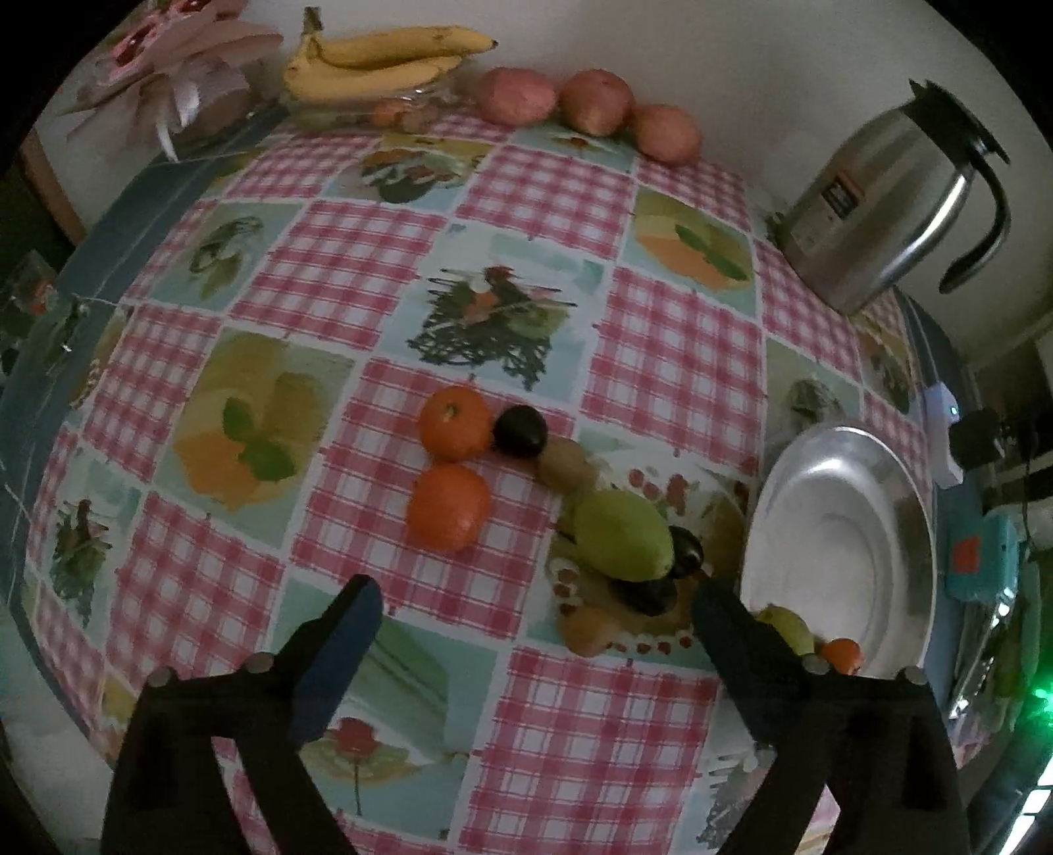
Size comparison in the real world: which is bigger, the green fruit at 623,538 or the small dark plum-like fruit at 520,431? green fruit
Seen in the photo, is the small dark plum-like fruit at 520,431 positioned left or right of the steel kettle? left
Judging by the image, which way, down or up, should the steel kettle go to reach the small dark plum-like fruit at 520,431? down
